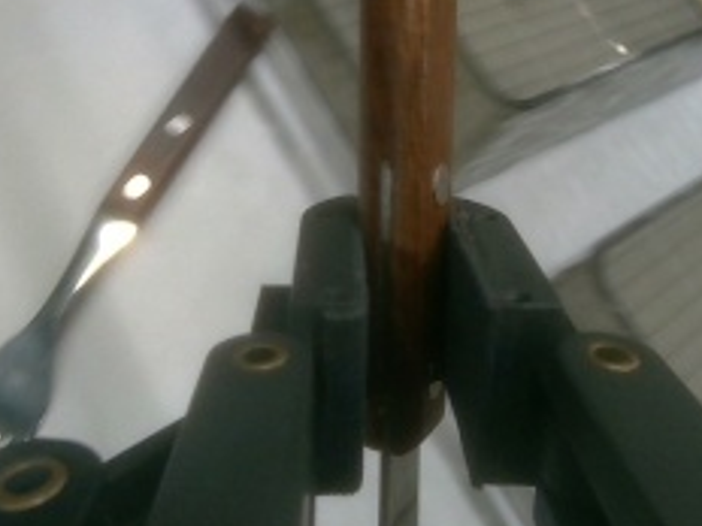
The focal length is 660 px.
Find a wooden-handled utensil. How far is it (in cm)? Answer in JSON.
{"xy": [413, 71], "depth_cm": 8.4}
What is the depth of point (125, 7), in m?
0.237
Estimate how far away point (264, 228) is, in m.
0.220
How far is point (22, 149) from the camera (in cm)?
20.3
